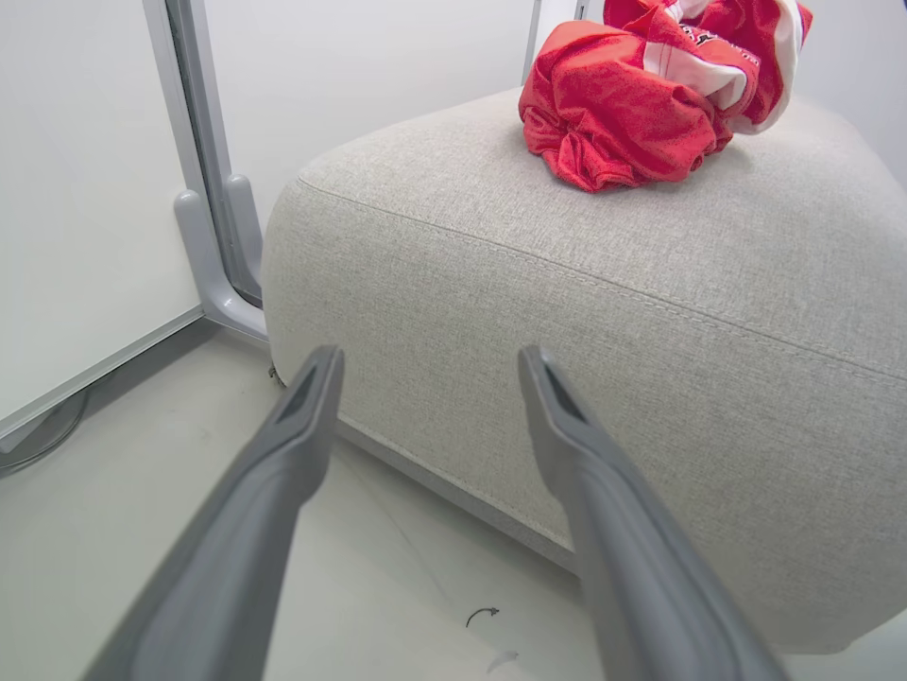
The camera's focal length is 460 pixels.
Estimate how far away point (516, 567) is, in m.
0.465
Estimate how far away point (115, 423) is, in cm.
58.1
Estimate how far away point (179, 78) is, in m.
0.525
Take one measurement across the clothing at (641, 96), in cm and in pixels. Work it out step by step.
True size: about 19.6 cm
Edges: (520, 96), (790, 96)
Size in pixels = 790 - 520 = 270 px
